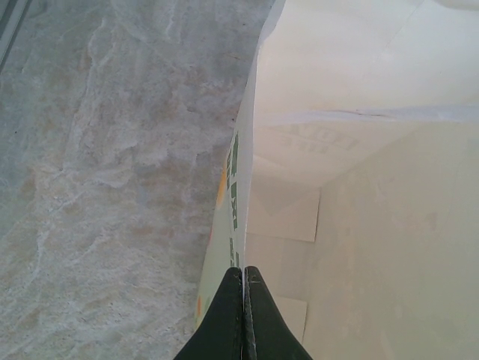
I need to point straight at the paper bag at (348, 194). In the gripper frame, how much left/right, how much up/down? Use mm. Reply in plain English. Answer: Shift 100 mm right and 64 mm down.
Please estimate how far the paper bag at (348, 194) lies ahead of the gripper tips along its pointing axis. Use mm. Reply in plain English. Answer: 168 mm.
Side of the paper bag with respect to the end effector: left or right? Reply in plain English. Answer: My answer: right.
